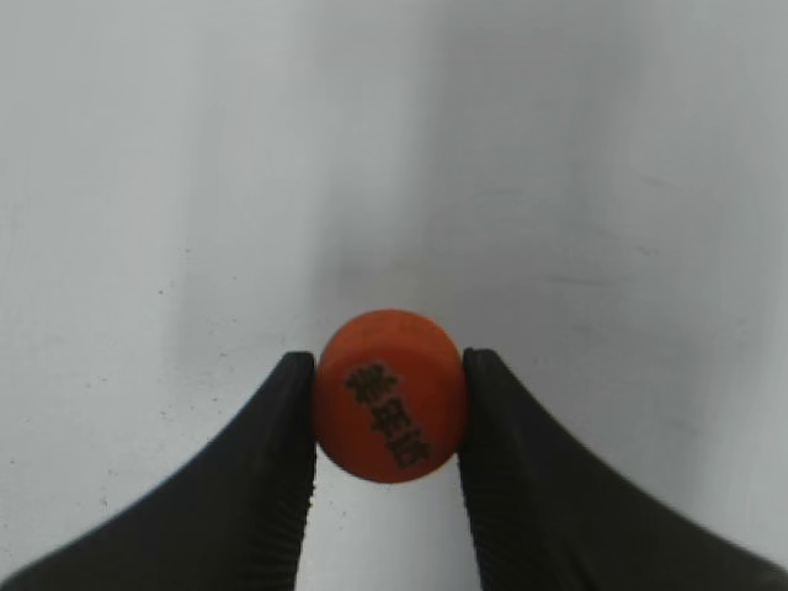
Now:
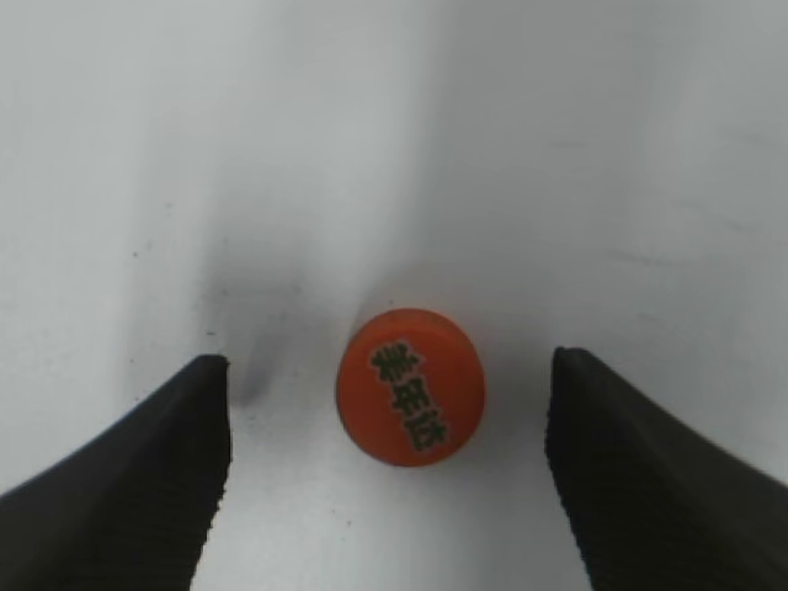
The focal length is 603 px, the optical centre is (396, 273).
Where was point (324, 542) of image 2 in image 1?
[324, 530]
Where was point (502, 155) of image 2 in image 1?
[457, 201]
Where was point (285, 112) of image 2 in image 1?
[281, 173]
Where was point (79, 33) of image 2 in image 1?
[114, 117]
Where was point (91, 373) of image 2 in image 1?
[124, 393]
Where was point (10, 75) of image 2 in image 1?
[57, 151]
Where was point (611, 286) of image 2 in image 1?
[549, 303]
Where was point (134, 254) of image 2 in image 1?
[160, 292]
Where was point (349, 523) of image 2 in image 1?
[344, 513]
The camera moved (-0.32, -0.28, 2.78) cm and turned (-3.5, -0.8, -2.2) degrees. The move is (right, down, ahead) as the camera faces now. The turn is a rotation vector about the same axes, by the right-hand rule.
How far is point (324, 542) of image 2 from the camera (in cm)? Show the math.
In image 1: (324, 530)
Lens distortion: small
Without the rotation = (324, 530) rotated by (3.5, 0.8, 2.2) degrees = (325, 484)
Disparity in y = 484 - 542 = -58 px
Pixels from centre = 484 - 273 = 211 px
Depth = (focal length * move down - pixels from centre * move ahead) / disparity = (603 * (-0.28) - 211 * 2.78) / (-58) = (-168.84 - 586.58) / (-58) = -755.42 / (-58) = 13.0 cm
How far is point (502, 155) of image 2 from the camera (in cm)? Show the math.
In image 1: (457, 201)
Lens distortion: small
Without the rotation = (457, 201) rotated by (3.5, 0.8, 2.2) degrees = (470, 166)
Disparity in x = 470 - 502 = -32 px
Pixels from centre = 470 - 396 = 74 px
Depth = (focal length * move right - pixels from centre * move ahead) / disparity = (603 * (-0.32) - 74 * 2.78) / (-32) = (-192.96 - 205.72) / (-32) = -398.68 / (-32) = 12.5 cm
